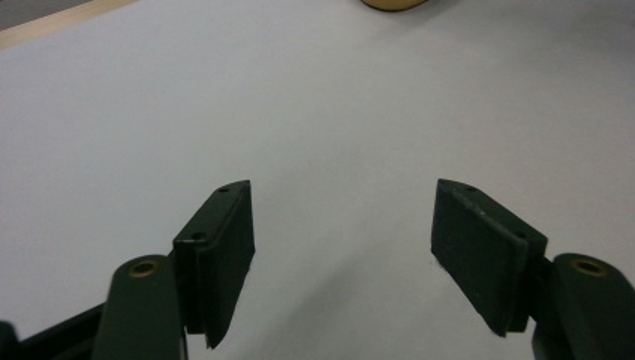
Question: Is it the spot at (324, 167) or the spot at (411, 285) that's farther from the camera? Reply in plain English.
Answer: Of the two, the spot at (324, 167) and the spot at (411, 285), the farther is the spot at (324, 167).

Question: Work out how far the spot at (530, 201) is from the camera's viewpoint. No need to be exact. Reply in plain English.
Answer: The range from the camera to the spot at (530, 201) is 16 centimeters.

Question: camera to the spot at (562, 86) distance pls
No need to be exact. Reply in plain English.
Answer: The distance between the lens and the spot at (562, 86) is 22 centimeters.

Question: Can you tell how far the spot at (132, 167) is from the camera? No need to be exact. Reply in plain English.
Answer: From where the picture was taken, the spot at (132, 167) is about 19 centimeters away.

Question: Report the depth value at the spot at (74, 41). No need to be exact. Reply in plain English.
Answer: The distance from the camera to the spot at (74, 41) is 28 centimeters.

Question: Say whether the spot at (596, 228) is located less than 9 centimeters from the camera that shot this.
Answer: Nope.

